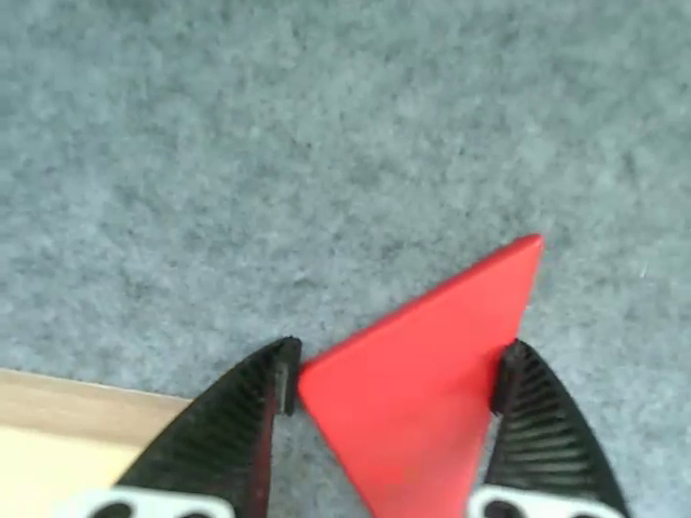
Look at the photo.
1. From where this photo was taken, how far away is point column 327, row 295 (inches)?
4.8 inches.
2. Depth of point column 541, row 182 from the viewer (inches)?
4.7 inches.
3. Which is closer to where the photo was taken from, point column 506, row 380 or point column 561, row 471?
Point column 561, row 471.
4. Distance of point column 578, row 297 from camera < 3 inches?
No.
